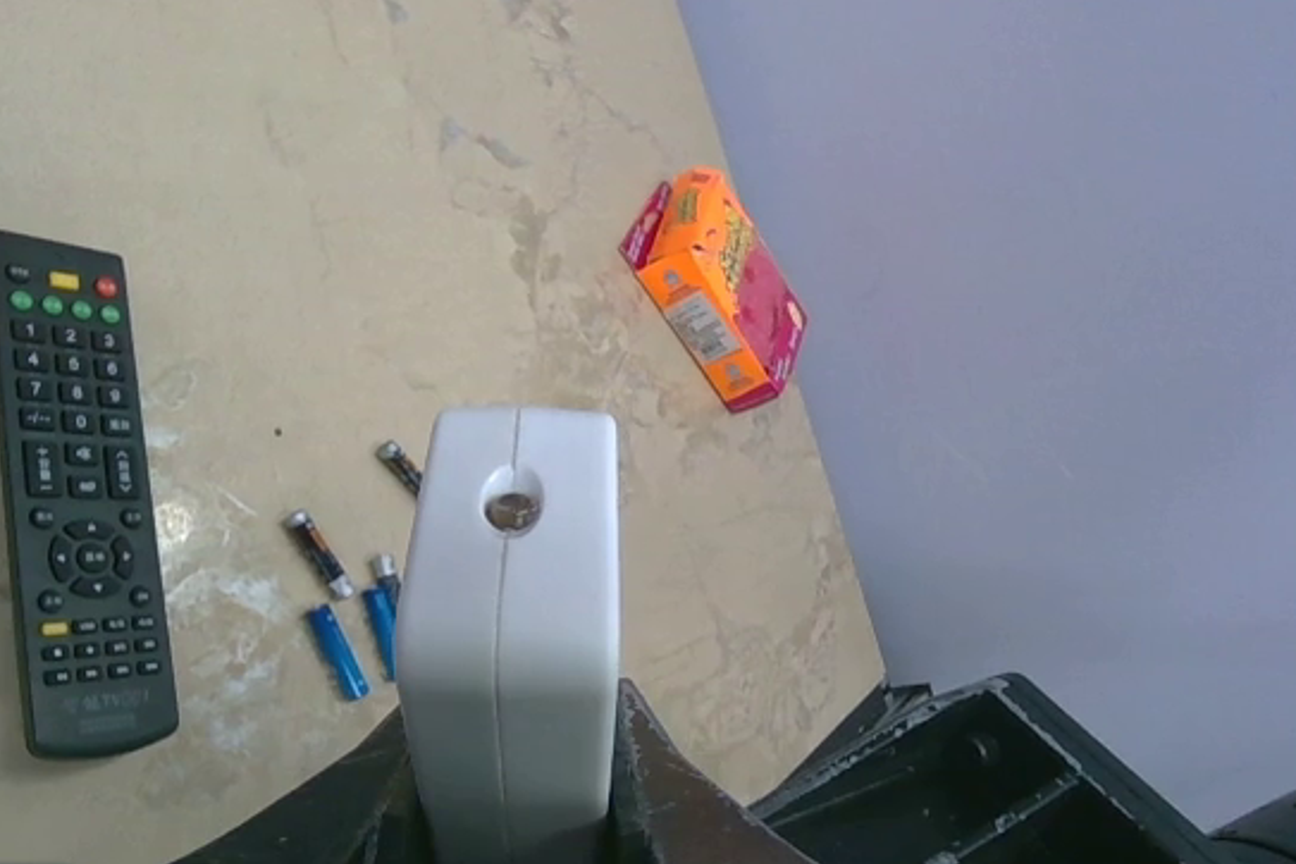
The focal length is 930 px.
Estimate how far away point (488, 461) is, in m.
0.092
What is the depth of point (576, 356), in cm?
56.6
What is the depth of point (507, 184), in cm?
55.0
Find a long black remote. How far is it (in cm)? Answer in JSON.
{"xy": [87, 593], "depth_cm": 30.7}
